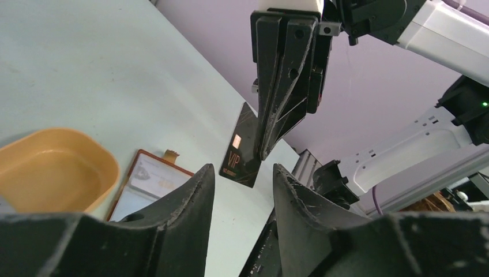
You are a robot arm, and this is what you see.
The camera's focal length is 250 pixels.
1. Robot, is the orange tray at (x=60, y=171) under 400mm from your finger tips? Return JSON.
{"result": true}
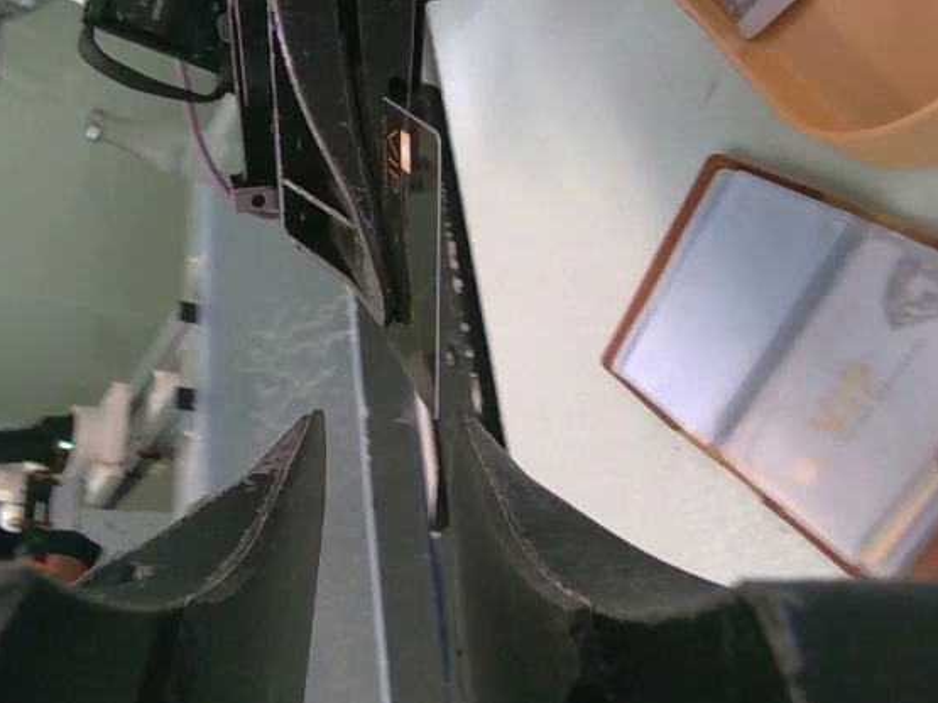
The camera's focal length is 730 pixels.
2. Robot, is the card holder at (x=822, y=354) under 120mm from your finger tips? Return JSON.
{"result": false}
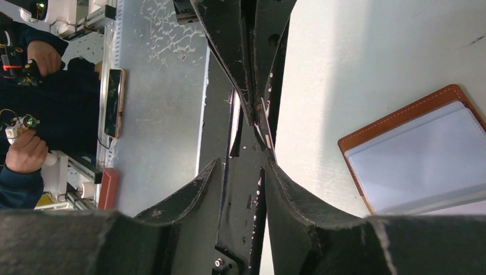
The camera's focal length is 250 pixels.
3. Robot, is the card holder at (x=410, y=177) under 70mm from your finger tips? Return JSON.
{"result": false}
